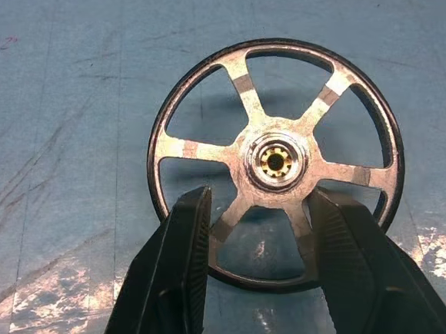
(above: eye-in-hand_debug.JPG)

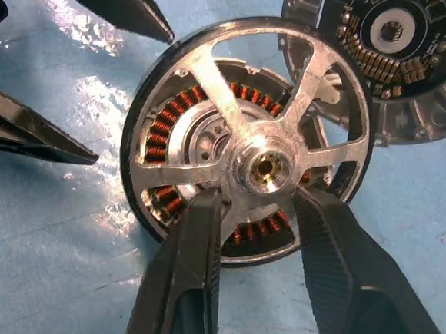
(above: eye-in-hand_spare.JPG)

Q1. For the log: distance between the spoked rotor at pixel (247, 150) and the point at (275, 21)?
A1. 3.8 centimeters.

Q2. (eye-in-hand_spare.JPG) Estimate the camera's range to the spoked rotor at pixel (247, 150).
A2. 8.9 centimeters.

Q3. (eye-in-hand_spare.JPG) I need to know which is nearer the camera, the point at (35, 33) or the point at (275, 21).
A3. The point at (275, 21).

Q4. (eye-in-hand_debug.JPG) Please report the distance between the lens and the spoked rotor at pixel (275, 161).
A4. 9.6 centimeters.

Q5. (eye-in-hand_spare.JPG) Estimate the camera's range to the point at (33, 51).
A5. 15.2 centimeters.

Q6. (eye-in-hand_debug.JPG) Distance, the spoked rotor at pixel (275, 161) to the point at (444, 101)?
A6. 12.3 centimeters.

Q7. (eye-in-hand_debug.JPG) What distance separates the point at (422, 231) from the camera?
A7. 13.2 centimeters.

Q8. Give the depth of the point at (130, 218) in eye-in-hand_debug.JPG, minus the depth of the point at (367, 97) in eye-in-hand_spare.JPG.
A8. 3.2 centimeters.

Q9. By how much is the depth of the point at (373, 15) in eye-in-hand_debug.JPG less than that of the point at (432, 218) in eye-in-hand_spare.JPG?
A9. 3.0 centimeters.

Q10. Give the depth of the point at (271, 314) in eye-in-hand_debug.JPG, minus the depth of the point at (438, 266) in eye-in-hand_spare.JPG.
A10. -8.5 centimeters.

